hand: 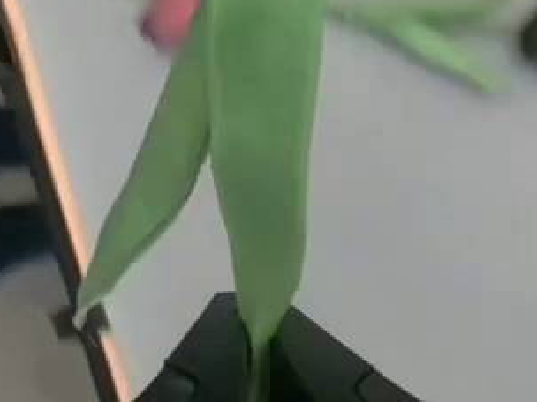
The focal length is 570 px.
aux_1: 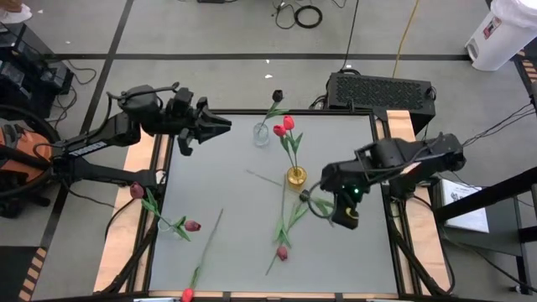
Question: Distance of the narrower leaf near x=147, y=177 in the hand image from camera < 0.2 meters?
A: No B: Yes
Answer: B

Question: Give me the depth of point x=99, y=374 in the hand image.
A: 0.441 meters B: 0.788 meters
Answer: A

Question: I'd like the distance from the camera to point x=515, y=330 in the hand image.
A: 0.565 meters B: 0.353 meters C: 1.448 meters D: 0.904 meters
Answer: B

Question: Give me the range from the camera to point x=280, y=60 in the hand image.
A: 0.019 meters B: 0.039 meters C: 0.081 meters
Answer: C

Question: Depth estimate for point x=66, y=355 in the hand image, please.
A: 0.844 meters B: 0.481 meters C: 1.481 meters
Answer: C

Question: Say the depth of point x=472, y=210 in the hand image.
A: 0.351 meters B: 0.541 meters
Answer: A

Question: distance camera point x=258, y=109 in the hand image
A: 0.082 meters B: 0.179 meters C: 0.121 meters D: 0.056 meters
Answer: A

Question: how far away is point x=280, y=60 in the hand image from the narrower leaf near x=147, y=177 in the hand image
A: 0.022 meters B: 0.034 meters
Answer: B

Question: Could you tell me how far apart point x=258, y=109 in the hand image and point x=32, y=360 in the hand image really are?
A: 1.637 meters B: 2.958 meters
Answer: A

